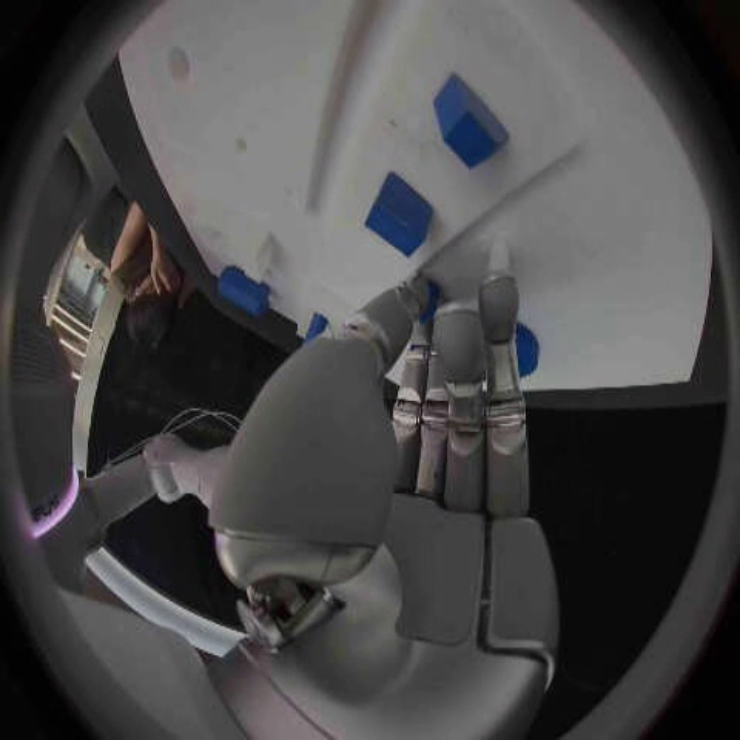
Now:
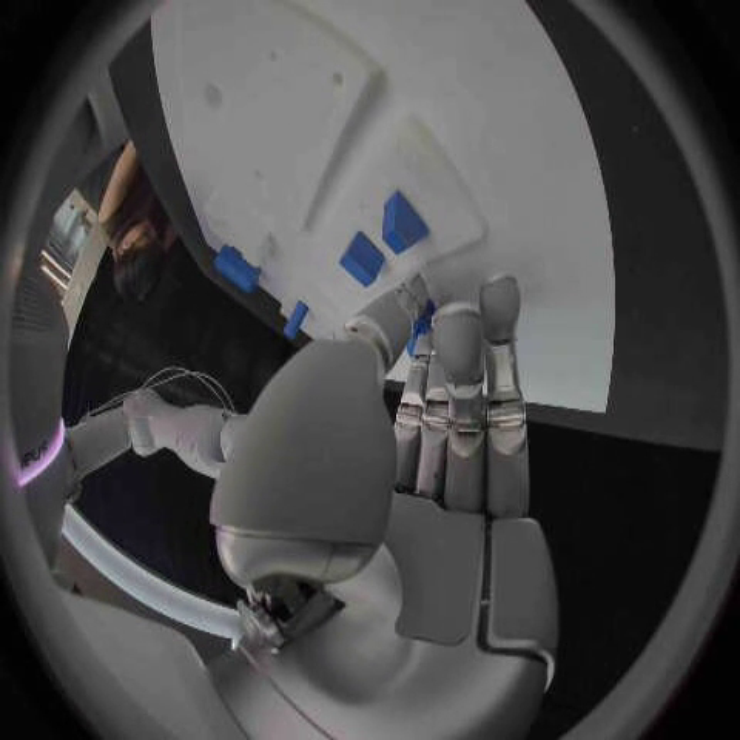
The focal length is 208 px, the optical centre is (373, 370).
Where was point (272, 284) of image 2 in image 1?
[284, 302]
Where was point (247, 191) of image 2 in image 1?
[233, 178]
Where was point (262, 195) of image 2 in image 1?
[251, 174]
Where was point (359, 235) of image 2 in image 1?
[392, 177]
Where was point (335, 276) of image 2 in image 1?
[356, 266]
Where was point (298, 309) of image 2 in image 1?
[314, 323]
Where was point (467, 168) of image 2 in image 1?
[542, 48]
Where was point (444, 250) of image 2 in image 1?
[527, 170]
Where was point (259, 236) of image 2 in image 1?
[258, 241]
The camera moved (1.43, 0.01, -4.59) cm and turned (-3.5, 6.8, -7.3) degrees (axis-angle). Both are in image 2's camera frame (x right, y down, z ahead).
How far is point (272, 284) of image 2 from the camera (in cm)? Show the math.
Match in image 1: (284, 302)
Lens distortion: too large to triangulate
Estimated depth ≈ 26.9 cm
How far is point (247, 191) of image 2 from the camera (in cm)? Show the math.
Match in image 1: (233, 178)
Lens distortion: too large to triangulate
Estimated depth ≈ 11.8 cm
